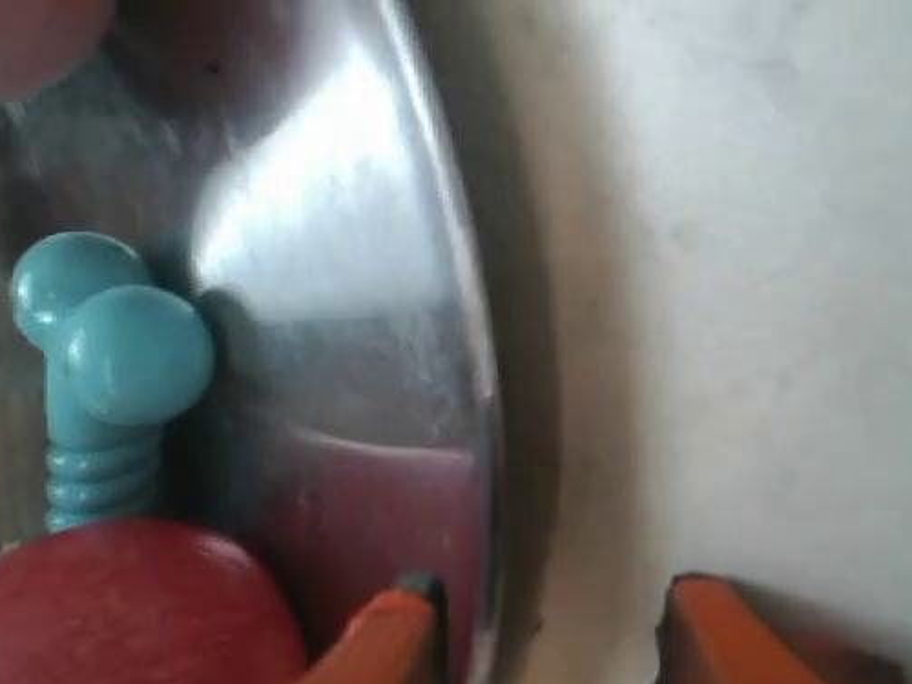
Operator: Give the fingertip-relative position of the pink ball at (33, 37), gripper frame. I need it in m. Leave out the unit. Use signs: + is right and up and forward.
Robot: -0.110, 0.077, 0.105
